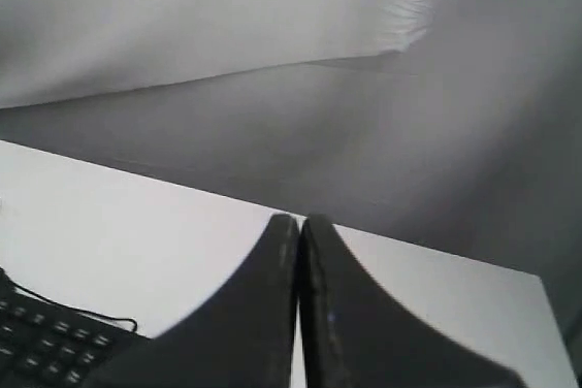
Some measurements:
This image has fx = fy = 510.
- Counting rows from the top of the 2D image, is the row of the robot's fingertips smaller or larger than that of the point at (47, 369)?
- smaller
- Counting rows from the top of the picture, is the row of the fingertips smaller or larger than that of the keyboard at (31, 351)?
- smaller
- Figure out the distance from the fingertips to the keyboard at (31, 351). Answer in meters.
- roughly 0.398 metres
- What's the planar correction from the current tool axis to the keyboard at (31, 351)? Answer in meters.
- left: 0.214 metres, then down: 0.240 metres
